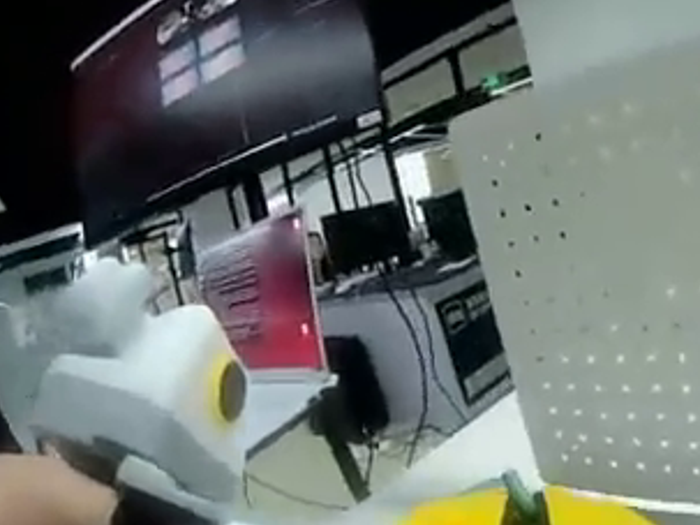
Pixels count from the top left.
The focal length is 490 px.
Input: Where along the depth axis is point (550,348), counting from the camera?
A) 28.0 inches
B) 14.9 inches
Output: B)
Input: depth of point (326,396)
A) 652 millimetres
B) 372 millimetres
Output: A)
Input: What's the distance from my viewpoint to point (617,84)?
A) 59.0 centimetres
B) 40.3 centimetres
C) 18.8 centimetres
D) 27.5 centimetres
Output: D)
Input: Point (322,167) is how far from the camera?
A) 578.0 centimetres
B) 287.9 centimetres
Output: A)
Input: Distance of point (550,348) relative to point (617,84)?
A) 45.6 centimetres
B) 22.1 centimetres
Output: B)
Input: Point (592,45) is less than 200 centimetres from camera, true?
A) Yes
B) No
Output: B)
